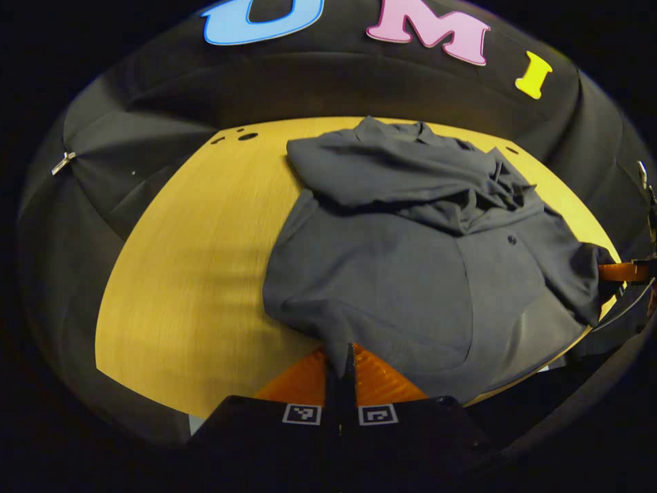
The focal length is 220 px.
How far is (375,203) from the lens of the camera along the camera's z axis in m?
0.242

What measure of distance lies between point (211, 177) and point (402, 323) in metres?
0.416

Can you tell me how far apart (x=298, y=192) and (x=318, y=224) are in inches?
3.43

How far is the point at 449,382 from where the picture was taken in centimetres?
12.5

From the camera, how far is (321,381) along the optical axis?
0.296ft

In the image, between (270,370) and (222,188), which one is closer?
(270,370)

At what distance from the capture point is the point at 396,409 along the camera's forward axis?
0.192 feet

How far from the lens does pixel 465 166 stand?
0.766 feet

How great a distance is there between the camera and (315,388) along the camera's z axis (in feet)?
0.276

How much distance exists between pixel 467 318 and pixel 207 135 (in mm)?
785

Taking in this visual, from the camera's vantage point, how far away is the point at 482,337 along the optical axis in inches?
5.82

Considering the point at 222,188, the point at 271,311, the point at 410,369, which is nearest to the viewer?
the point at 410,369

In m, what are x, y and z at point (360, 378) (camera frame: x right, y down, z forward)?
(0.015, 0.077, 0.093)

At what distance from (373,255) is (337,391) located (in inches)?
6.09

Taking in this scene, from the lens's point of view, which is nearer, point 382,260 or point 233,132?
point 382,260

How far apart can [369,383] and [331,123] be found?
62.1 cm

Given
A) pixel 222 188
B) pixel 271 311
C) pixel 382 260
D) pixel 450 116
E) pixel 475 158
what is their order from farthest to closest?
pixel 450 116
pixel 222 188
pixel 475 158
pixel 382 260
pixel 271 311

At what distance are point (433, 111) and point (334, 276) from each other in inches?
25.85

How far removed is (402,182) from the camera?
0.822 ft

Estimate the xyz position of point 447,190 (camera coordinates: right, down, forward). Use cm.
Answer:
(14.1, -7.8, 22.8)

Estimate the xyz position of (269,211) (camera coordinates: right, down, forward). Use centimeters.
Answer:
(-7.7, -5.3, 27.8)

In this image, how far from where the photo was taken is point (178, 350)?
0.158 m
